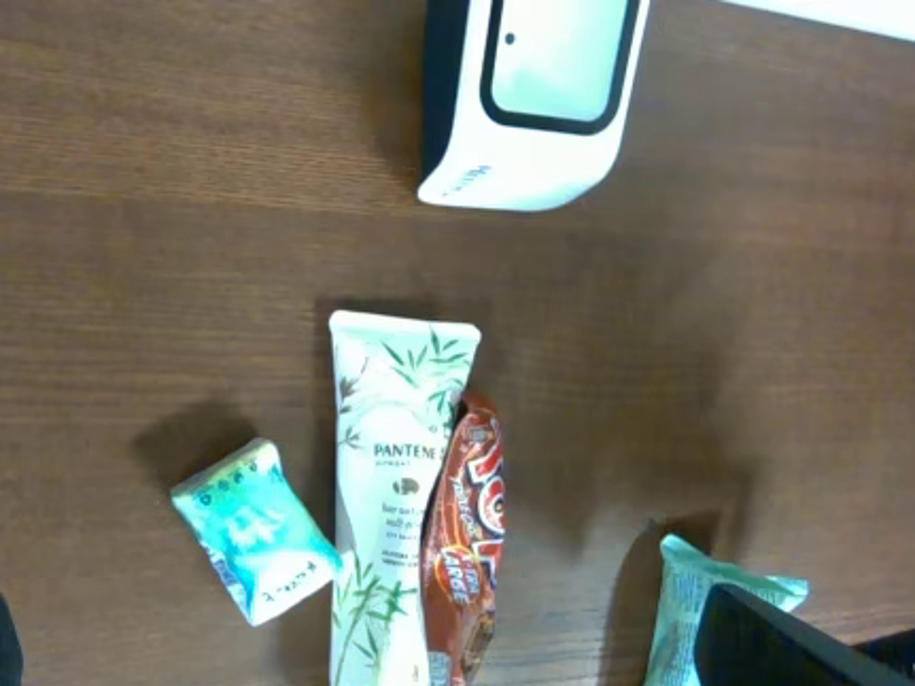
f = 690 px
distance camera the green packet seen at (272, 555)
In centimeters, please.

31.1 centimeters.

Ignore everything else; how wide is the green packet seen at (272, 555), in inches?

2.0 inches.

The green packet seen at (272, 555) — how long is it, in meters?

0.074 meters.

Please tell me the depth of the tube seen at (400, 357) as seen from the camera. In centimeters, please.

34.0 centimeters.

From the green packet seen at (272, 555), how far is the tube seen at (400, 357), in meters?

0.111 meters.

